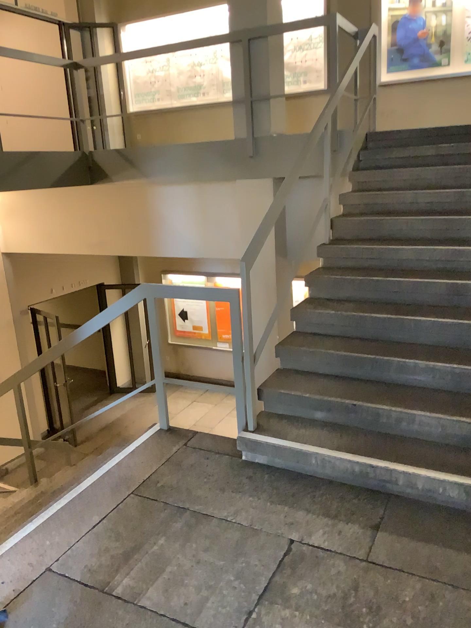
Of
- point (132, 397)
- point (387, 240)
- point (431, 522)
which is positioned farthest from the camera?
point (387, 240)

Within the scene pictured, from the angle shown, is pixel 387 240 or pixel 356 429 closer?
pixel 356 429

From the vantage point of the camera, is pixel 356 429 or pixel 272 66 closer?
pixel 356 429

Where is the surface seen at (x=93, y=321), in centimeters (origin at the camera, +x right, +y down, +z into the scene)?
(-90, 9, 333)

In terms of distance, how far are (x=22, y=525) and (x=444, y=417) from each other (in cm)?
218

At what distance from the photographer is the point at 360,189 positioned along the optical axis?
4371 millimetres

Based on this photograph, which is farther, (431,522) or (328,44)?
(328,44)

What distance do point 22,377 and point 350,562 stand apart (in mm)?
2750

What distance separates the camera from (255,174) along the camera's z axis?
15.2ft

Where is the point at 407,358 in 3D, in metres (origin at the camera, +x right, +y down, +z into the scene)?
(0.98, 0.29, 2.94)

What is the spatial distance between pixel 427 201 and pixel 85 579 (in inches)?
134

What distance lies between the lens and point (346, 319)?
10.7 ft

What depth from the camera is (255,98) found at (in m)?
4.67

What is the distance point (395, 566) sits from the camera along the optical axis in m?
2.05

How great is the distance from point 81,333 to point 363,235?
7.03 feet

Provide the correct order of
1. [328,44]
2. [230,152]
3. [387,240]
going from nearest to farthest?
1. [387,240]
2. [328,44]
3. [230,152]

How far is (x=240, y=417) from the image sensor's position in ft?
9.48

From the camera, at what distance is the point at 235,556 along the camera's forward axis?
2146mm

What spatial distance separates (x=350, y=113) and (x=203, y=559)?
3.84 meters

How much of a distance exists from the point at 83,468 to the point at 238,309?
134 centimetres

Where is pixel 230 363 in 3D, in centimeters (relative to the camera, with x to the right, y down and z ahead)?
(-2, 32, 302)

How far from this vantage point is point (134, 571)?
2.10m

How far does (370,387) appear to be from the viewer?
9.37ft
